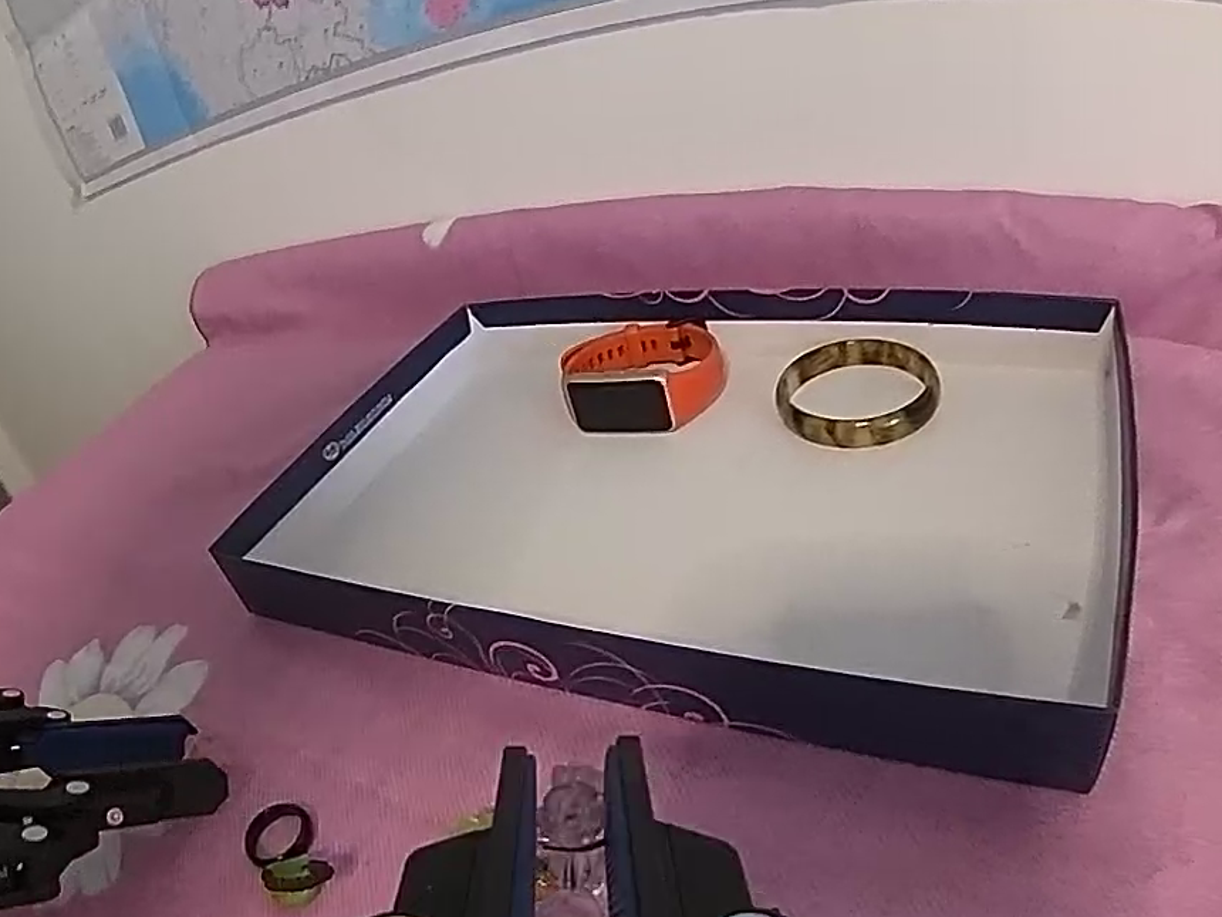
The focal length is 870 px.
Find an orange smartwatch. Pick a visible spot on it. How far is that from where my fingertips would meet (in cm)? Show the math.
Where the fingertips would meet: pixel (569, 797), depth ≈ 12.9 cm
Orange smartwatch: pixel (641, 378), depth ≈ 31.9 cm
Ahead = object depth − fingertip depth = 31.9 − 12.9 = 19.0 cm
Right of the fingertips ≈ 2.8 cm
Down from the fingertips ≈ -10.3 cm
Distance = √(ahead² + right² + down²) = √(19.0² + 2.8² + (-10.3)²) = 21.8 cm
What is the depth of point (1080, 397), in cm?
27.1
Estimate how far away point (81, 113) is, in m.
0.628
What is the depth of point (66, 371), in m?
0.995
